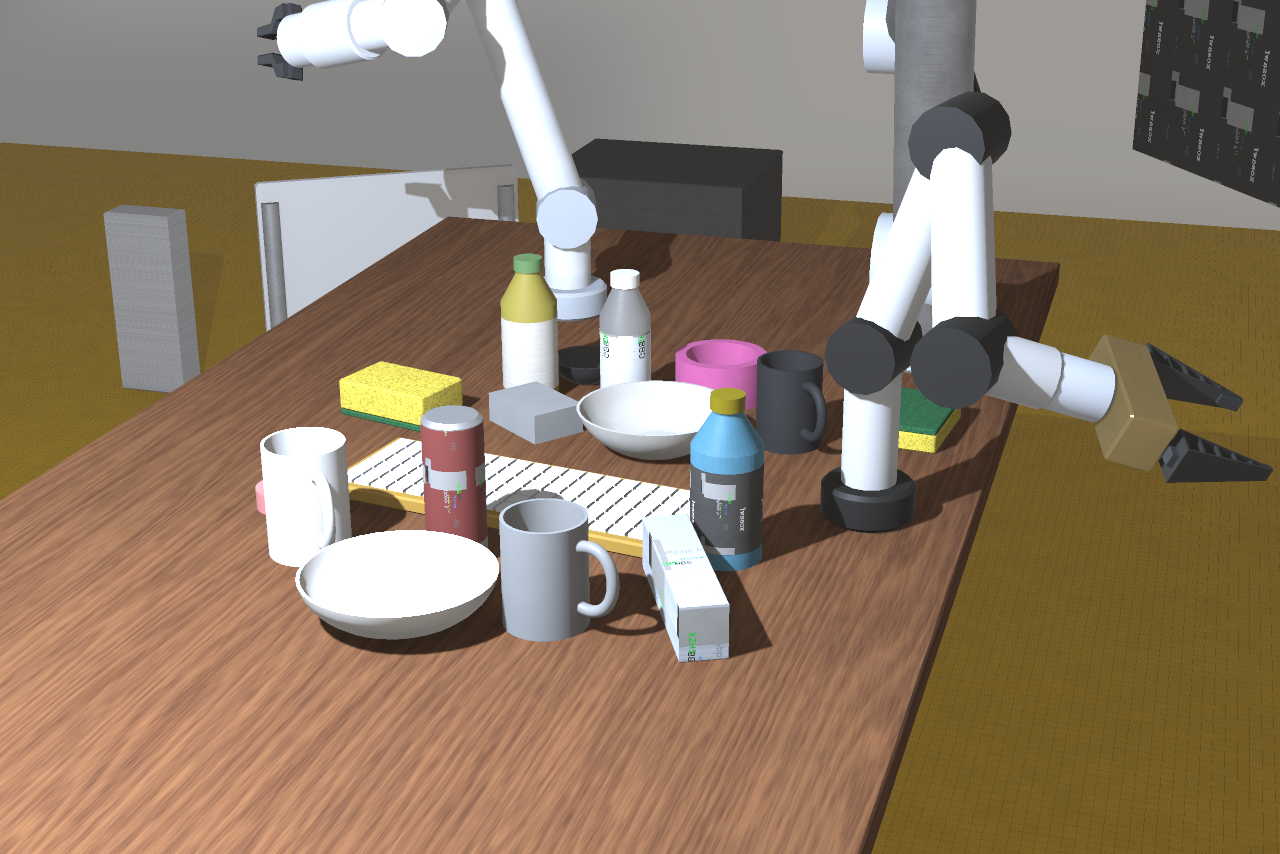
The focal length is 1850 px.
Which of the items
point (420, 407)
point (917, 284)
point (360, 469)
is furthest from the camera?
point (420, 407)

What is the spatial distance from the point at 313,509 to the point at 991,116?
656mm

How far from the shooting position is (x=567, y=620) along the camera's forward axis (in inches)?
57.72

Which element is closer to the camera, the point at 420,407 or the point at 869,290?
the point at 869,290

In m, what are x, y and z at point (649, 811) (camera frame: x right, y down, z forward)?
(0.006, 0.257, 1.240)

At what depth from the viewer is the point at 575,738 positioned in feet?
4.358

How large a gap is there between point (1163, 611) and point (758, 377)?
1.810 meters

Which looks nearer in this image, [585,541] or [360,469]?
[585,541]

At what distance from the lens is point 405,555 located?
5.133ft

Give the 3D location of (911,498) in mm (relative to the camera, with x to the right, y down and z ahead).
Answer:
(244, 64, 1664)

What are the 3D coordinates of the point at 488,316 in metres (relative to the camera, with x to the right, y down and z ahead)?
(-0.185, -0.135, 2.259)

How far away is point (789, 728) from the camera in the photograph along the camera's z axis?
1.340m

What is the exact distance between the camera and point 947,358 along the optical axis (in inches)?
55.86

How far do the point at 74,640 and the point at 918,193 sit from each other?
777 mm

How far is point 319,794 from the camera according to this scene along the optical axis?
4.136ft

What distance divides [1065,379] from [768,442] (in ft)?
1.473

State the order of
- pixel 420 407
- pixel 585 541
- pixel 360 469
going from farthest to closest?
pixel 420 407, pixel 360 469, pixel 585 541

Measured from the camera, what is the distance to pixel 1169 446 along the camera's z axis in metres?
1.436

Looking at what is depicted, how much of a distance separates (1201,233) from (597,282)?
4.027m

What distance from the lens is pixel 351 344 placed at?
7.088 ft

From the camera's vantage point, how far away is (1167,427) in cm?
142.5

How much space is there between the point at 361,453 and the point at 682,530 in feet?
1.421
